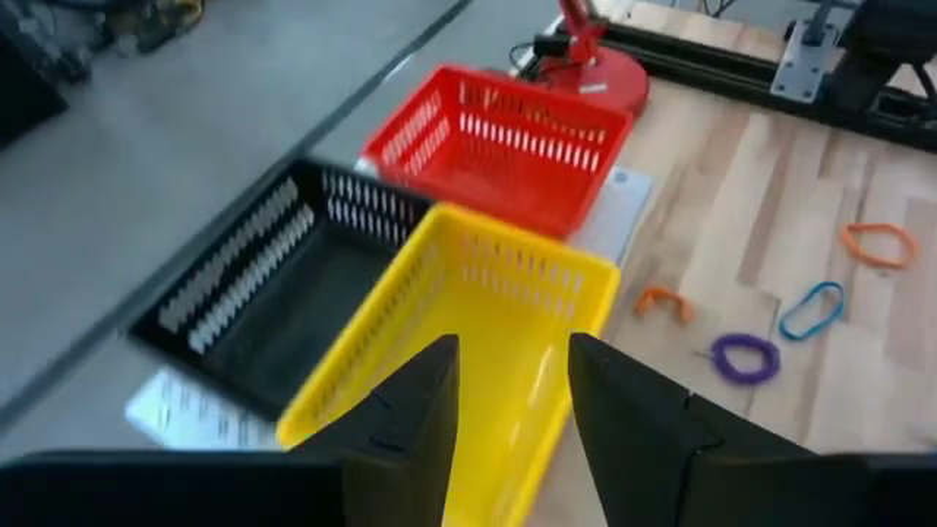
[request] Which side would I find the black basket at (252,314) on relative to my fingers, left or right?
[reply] left
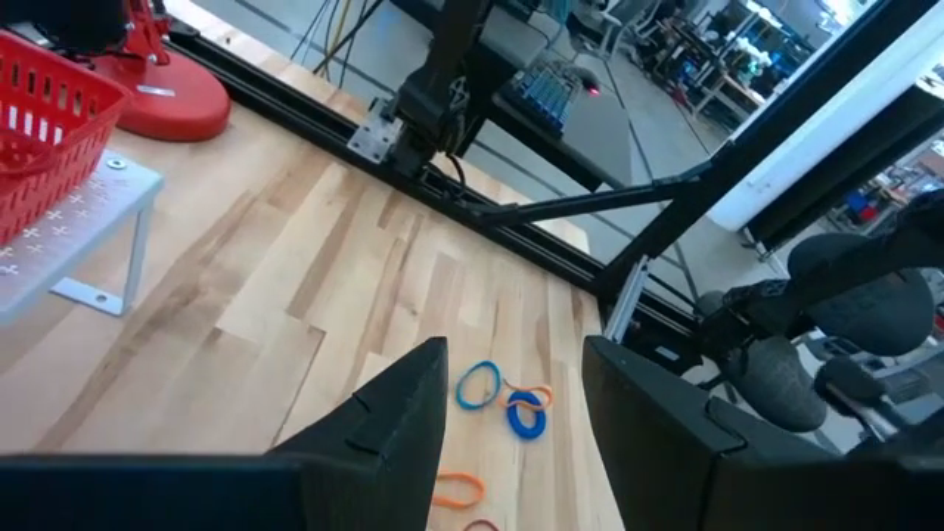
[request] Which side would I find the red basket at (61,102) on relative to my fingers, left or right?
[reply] left
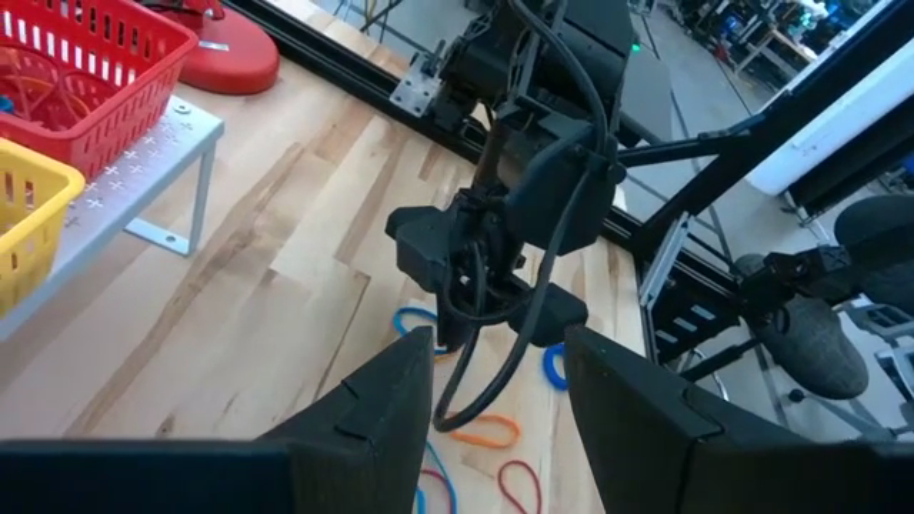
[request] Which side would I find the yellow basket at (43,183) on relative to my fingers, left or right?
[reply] left
